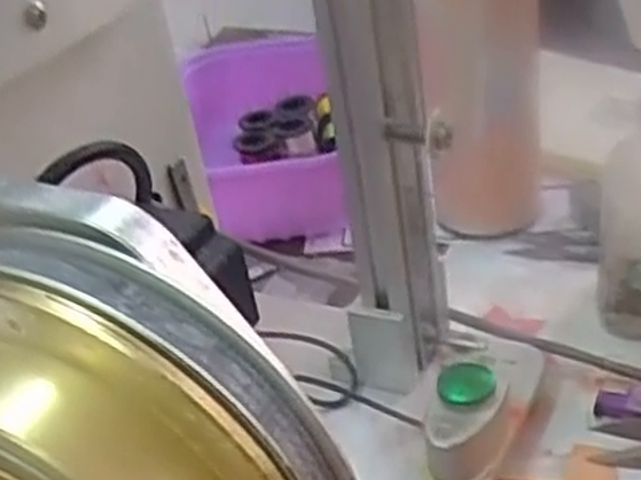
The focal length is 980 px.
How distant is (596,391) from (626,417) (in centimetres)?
1.9

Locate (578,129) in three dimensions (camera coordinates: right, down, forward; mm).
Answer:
(163, -70, 612)

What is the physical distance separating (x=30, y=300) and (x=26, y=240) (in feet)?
0.070

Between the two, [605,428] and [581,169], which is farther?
[581,169]

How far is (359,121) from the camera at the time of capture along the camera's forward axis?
0.369m

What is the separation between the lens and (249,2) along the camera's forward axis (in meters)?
0.835

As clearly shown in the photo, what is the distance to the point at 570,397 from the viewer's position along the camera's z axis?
0.422 meters

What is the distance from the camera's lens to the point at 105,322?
0.189 metres

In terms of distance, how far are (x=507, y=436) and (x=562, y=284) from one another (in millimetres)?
148

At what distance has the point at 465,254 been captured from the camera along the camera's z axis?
0.543m

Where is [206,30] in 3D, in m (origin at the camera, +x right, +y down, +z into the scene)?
(-0.097, -0.181, 0.879)

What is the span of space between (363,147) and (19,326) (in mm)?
199

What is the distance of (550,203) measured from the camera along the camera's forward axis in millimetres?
576

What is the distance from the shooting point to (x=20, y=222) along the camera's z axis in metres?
0.214

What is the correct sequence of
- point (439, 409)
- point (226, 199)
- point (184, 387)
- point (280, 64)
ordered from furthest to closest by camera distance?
point (280, 64) → point (226, 199) → point (439, 409) → point (184, 387)

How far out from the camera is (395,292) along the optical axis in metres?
0.415

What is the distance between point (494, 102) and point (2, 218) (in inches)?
16.81

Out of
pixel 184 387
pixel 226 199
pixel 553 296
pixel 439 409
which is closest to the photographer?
pixel 184 387

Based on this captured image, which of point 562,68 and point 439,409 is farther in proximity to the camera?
point 562,68

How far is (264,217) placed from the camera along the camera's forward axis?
1.855ft

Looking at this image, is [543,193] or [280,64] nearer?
[543,193]

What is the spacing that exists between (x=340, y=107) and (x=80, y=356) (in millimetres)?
194

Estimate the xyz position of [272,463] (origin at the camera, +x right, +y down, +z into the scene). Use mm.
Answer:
(-9, 43, 189)
